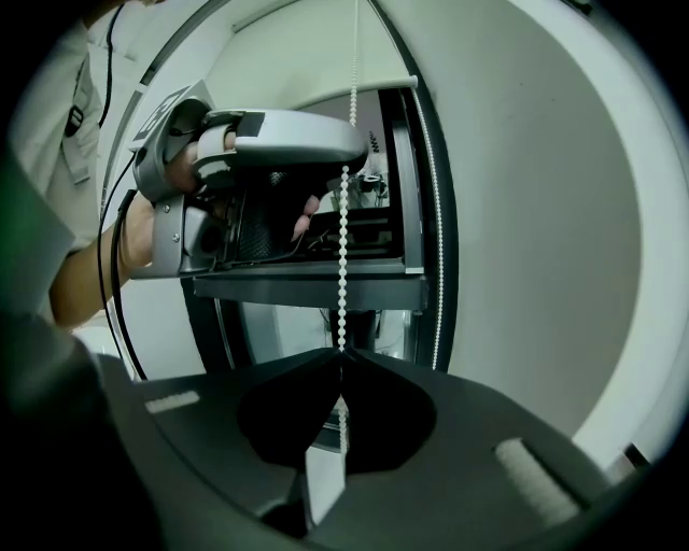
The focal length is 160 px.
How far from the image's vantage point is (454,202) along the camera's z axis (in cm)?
21.3

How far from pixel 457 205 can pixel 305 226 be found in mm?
230

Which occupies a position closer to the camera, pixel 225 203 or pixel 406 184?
pixel 225 203

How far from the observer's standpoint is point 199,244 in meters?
0.093

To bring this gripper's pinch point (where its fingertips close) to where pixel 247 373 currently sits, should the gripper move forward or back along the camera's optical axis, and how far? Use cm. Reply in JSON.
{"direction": "back", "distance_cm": 6.0}

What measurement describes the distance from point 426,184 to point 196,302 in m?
0.798

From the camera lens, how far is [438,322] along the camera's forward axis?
0.785 feet

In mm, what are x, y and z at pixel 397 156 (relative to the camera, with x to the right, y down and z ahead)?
(95, -216, 259)

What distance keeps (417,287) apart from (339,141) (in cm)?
27.2

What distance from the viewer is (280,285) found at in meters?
0.358

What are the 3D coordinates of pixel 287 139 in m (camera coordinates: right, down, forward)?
(-0.037, -0.084, 0.083)

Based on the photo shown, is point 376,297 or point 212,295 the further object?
point 212,295

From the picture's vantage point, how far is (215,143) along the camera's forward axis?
7.7 centimetres

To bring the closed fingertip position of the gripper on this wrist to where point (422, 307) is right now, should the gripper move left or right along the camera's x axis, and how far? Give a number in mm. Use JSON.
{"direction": "right", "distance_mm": 155}

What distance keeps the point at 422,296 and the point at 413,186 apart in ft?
0.672

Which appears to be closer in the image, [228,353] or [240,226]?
[240,226]

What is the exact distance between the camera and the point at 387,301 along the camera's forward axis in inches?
12.22

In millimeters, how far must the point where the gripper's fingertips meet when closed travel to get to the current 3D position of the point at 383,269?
211

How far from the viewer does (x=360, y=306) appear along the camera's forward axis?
324mm

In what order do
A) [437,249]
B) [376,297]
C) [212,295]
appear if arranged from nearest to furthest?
[437,249], [376,297], [212,295]

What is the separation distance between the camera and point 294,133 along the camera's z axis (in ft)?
0.273

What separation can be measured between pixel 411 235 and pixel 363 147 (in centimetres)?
20.3

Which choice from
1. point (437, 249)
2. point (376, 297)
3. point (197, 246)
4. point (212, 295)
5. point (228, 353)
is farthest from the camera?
point (228, 353)

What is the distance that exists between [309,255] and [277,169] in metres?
0.634

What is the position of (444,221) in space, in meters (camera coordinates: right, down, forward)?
(0.149, -0.078, 0.221)

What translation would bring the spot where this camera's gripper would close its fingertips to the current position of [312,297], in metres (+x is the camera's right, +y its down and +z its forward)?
(-0.066, 0.002, 0.237)

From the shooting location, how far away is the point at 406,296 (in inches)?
11.85
